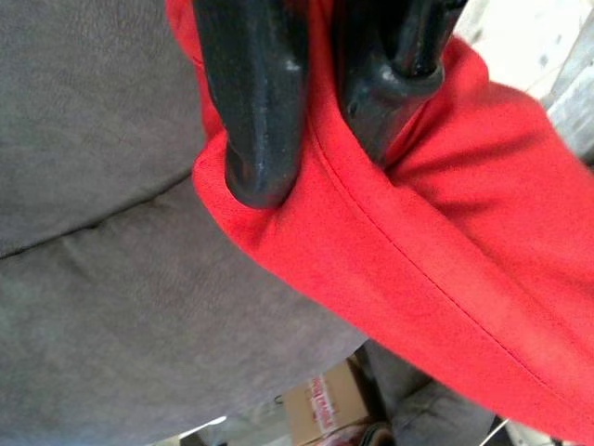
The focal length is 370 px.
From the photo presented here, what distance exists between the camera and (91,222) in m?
0.363

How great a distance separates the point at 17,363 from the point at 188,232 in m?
0.208

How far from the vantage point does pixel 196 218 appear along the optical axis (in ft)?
1.088

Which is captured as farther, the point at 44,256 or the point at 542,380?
the point at 44,256

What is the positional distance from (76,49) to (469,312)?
0.309 m

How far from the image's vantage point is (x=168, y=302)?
328 mm

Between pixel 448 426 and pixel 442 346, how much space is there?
839 mm

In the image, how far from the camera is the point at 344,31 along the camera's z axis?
0.061 m

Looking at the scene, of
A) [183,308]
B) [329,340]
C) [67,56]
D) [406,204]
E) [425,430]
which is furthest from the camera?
[425,430]

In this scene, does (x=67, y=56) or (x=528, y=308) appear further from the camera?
(x=67, y=56)

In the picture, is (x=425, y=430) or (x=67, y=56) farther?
(x=425, y=430)

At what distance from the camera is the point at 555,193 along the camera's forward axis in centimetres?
9.5

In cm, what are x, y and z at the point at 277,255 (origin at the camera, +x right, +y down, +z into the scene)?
(-0.5, 0.8, 9.1)

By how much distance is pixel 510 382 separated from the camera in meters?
0.086

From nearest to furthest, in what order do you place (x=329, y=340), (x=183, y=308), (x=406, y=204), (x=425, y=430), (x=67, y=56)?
(x=406, y=204)
(x=67, y=56)
(x=183, y=308)
(x=329, y=340)
(x=425, y=430)

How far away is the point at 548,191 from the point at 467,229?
0.093 feet

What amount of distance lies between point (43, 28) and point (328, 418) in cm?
105.7

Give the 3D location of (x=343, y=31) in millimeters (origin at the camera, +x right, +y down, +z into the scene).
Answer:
(7, -32, 61)

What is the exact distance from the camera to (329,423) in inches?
39.79

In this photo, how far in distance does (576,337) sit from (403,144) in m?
0.061

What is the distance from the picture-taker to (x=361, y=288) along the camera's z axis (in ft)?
0.262

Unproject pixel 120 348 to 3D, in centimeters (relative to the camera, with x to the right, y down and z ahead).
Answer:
(-16.5, 11.6, 33.6)

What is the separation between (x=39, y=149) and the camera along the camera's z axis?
29.7 cm
